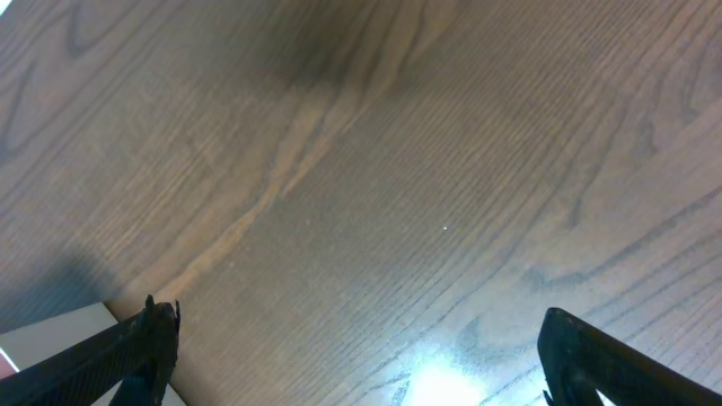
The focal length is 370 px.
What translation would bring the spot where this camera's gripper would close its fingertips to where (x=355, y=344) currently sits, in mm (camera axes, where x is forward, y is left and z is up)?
(211, 1, -85)

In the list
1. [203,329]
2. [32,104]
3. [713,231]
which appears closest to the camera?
[713,231]

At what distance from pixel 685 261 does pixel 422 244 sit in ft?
0.618

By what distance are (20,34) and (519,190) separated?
49.9 centimetres

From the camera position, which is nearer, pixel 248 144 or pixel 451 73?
pixel 451 73

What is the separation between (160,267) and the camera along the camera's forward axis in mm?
339

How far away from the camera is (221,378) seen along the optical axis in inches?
12.90

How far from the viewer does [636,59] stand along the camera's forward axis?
26.8cm

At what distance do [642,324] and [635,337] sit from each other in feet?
0.037

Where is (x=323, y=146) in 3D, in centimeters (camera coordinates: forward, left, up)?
(31.0, 2.9, 4.7)

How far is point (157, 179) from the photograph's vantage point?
339mm

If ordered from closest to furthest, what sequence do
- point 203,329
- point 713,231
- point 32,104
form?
point 713,231
point 203,329
point 32,104

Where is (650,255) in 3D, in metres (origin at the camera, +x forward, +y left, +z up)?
(0.267, -0.216, -0.040)

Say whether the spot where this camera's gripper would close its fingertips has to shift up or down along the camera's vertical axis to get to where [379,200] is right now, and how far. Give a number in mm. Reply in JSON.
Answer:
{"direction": "up", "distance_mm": 36}

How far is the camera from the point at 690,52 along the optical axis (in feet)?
0.860

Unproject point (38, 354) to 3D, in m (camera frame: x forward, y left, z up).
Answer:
(0.271, 0.238, -0.115)

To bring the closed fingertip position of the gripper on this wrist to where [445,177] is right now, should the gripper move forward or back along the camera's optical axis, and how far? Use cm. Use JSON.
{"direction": "forward", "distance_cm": 19.8}

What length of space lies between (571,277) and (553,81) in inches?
5.93

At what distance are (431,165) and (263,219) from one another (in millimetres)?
151

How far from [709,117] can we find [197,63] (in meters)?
0.409

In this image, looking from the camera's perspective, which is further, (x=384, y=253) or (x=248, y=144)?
(x=248, y=144)

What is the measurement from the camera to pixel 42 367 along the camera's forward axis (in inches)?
2.43

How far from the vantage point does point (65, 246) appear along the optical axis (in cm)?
35.7

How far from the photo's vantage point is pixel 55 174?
360mm

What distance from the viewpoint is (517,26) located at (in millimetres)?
283

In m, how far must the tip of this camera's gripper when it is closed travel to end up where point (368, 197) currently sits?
0.212

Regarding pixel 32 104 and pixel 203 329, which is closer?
pixel 203 329
